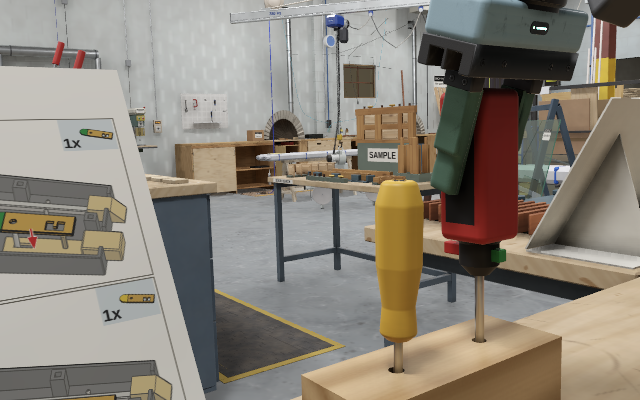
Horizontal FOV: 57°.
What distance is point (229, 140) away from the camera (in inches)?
433.34

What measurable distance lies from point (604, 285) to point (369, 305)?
2.777m

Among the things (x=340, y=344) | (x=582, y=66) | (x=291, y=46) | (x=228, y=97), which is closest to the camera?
(x=340, y=344)

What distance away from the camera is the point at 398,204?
1.200 ft

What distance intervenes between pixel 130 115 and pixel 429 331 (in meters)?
7.687

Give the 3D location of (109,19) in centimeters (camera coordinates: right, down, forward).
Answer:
(-338.7, -290.5, 956.0)

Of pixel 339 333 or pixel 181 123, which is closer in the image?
pixel 339 333

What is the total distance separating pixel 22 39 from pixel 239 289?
267.86 inches

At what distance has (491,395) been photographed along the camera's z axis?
400mm

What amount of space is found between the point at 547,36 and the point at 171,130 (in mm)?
10363

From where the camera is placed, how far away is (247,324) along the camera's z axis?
335.5cm

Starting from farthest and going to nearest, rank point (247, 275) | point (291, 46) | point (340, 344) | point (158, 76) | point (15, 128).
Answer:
point (291, 46) → point (158, 76) → point (247, 275) → point (340, 344) → point (15, 128)

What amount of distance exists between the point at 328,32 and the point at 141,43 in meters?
3.881

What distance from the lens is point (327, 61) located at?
473.19 inches

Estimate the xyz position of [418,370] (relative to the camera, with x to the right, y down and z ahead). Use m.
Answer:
(0.065, 0.113, 0.392)

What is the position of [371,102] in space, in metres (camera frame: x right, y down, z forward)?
(1.126, -2.131, 12.986)

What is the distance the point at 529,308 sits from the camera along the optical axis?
11.513 ft

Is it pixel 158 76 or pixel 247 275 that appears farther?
pixel 158 76

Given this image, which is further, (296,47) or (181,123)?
(296,47)

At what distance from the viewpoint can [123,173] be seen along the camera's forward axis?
0.978ft

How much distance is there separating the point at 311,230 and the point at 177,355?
242.55 inches

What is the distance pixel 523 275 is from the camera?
3.596 feet

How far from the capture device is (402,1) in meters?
7.645
